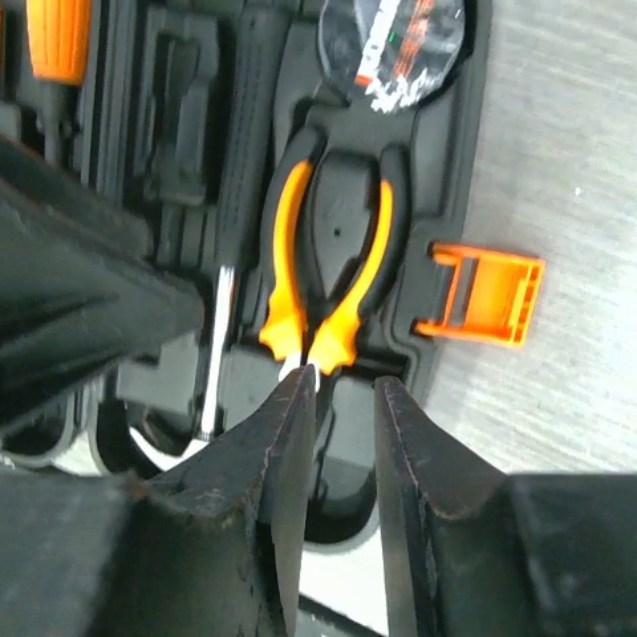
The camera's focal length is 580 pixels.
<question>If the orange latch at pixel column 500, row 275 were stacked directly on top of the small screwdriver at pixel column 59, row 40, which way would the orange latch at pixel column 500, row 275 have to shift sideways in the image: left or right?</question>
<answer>left</answer>
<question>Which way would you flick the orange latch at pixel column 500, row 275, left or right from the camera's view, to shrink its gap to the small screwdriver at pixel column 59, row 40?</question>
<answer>left</answer>
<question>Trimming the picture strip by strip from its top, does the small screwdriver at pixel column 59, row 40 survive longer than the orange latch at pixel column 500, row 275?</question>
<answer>no</answer>
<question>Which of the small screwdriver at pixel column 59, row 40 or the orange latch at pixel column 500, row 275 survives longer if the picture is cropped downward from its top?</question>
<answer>the orange latch</answer>
